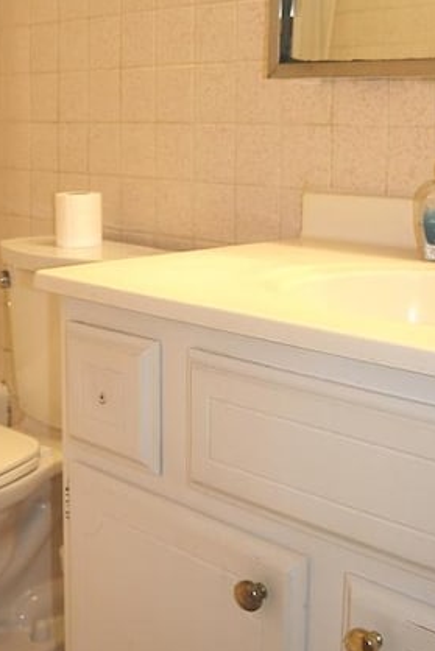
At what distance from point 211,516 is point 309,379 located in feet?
0.82

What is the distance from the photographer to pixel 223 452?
1.16 meters

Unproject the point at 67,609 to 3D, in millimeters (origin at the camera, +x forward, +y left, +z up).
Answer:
(1454, 213, -397)

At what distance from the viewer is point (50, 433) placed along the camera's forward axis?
75.8 inches

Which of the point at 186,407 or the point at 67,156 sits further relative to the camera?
the point at 67,156

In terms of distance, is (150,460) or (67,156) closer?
(150,460)

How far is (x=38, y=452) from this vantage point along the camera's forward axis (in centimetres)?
174

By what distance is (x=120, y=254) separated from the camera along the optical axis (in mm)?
1900

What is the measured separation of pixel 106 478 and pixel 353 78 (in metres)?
0.74

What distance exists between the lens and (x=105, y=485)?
134cm

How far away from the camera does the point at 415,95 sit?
1519 millimetres

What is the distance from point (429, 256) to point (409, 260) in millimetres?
39

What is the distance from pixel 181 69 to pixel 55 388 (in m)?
0.65

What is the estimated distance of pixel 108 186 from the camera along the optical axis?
6.86 feet

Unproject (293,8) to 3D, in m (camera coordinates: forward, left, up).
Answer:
(1.66, -0.13, 0.53)

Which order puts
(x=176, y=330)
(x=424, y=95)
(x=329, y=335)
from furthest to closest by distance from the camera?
1. (x=424, y=95)
2. (x=176, y=330)
3. (x=329, y=335)

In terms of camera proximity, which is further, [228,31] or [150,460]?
[228,31]

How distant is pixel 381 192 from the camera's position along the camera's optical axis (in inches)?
62.7

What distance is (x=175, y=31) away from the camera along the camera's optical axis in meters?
1.88

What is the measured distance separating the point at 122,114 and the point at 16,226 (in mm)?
509

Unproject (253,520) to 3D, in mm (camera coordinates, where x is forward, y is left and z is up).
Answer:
(1154, -38, -214)

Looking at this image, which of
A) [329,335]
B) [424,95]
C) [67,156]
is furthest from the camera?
[67,156]

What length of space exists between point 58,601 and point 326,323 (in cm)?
115
